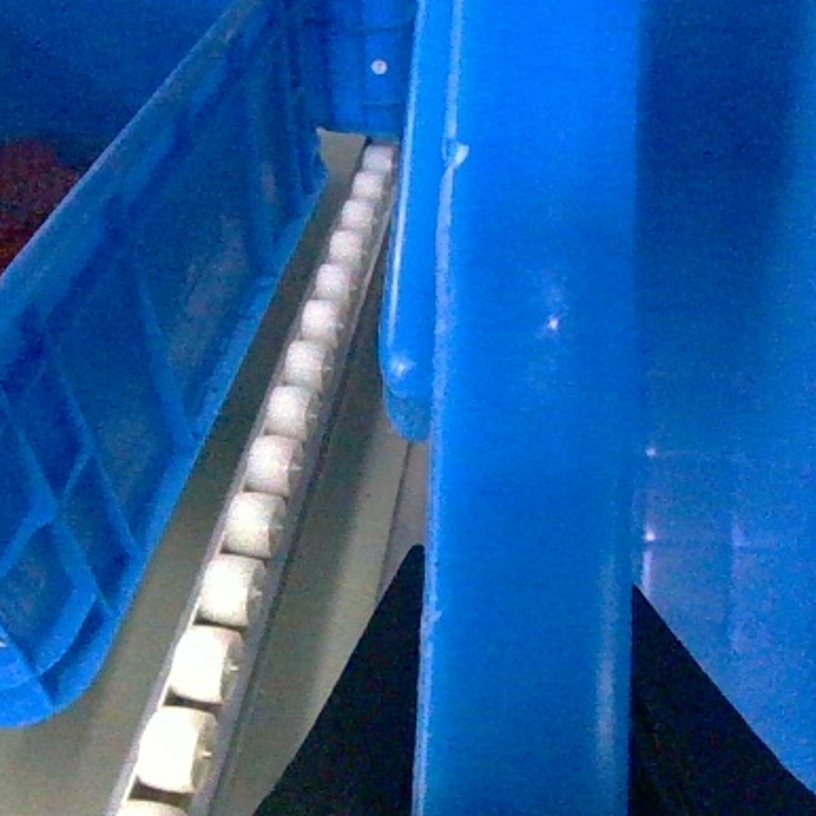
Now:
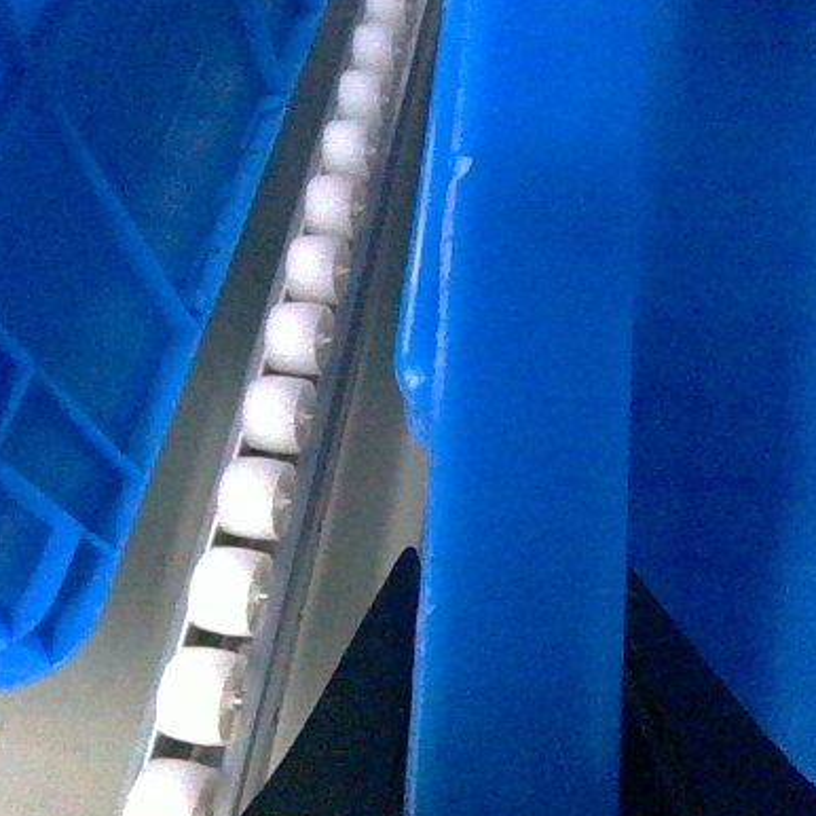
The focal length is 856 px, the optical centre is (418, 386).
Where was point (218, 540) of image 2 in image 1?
[198, 620]
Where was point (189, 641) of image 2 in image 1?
[168, 702]
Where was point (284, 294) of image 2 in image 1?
[264, 430]
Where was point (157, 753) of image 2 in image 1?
[133, 795]
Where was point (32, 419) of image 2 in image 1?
[79, 493]
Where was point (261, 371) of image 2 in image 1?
[241, 490]
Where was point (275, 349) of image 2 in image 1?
[255, 471]
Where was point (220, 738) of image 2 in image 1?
[191, 784]
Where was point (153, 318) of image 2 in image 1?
[165, 433]
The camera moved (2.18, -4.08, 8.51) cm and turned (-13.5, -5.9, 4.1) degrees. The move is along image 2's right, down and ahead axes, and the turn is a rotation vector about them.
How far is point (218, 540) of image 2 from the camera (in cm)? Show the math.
Same point in image 1: (198, 620)
Lens distortion: small
Without the rotation = (198, 620) rotated by (13.5, 5.9, -4.1) degrees = (306, 421)
Parallax in y = 421 - 540 = -119 px
Pixels from centre = 421 - 386 = 35 px
Depth = (focal length × move down - pixels from centre × move ahead) / parallax = (856 × (-4.08) - 35 × 8.51) / (-119) = (-3492.48 - 297.85) / (-119) = -3790.33 / (-119) = 31.9 cm
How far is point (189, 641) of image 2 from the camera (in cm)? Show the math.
Same point in image 1: (168, 702)
Lens distortion: small
Without the rotation = (168, 702) rotated by (13.5, 5.9, -4.1) degrees = (287, 496)
Parallax in y = 496 - 641 = -145 px
Pixels from centre = 496 - 386 = 110 px
Depth = (focal length × move down - pixels from centre × move ahead) / parallax = (856 × (-4.08) - 110 × 8.51) / (-145) = (-3492.48 - 936.1) / (-145) = -4428.58 / (-145) = 30.5 cm
